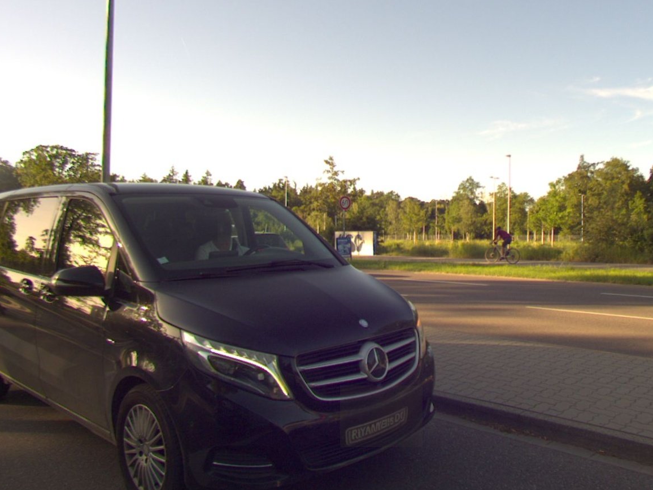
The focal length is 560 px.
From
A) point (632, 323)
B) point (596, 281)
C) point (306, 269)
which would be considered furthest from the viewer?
point (596, 281)

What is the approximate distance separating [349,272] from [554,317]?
6232mm

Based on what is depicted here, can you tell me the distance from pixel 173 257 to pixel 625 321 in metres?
7.58

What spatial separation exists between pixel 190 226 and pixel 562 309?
7.10 m

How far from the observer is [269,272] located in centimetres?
363

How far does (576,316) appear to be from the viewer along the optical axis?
908 cm

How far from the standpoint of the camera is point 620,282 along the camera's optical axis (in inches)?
616

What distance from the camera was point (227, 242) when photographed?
4.92 m

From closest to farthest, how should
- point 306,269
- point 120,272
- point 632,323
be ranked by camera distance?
point 306,269 → point 120,272 → point 632,323

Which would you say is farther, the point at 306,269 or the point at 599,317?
the point at 599,317

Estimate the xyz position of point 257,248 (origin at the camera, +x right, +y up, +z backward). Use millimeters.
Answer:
(-494, -22, -4200)

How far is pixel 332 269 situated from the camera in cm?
387

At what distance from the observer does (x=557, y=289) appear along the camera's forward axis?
13811 mm

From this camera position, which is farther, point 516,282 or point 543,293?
point 516,282

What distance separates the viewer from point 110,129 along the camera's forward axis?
12.5 metres

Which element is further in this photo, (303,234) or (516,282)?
(516,282)

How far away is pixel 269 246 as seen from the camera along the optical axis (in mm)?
4180

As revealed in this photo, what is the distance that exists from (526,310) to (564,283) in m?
7.03

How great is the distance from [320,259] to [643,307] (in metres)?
8.66

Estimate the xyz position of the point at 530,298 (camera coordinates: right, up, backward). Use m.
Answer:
(4.38, -1.12, -11.78)

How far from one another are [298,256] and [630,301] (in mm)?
9450

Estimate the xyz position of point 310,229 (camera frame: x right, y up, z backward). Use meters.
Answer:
(-0.12, 0.13, -4.61)

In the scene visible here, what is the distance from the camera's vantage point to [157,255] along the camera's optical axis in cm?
342
